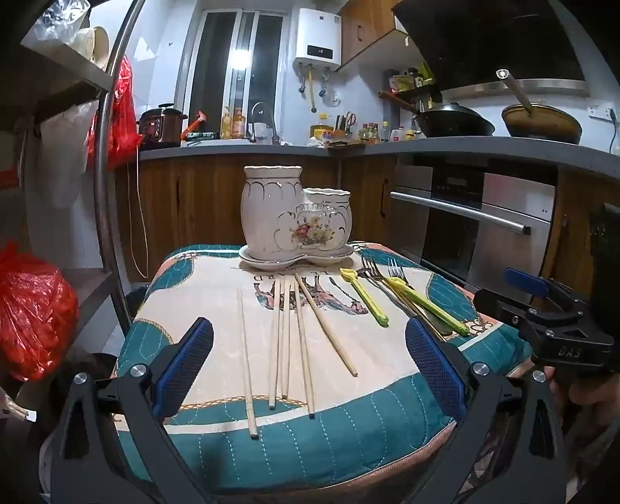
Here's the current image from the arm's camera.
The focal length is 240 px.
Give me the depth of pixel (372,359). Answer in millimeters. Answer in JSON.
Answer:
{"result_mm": 177}
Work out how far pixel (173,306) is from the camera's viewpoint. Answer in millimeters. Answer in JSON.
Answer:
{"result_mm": 231}
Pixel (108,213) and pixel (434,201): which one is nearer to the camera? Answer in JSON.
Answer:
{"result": "pixel (108,213)"}
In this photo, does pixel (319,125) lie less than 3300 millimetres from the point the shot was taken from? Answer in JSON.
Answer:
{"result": true}
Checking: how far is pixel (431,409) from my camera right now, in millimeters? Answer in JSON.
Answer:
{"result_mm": 124}
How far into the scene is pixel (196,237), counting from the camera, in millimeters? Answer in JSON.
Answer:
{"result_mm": 1126}
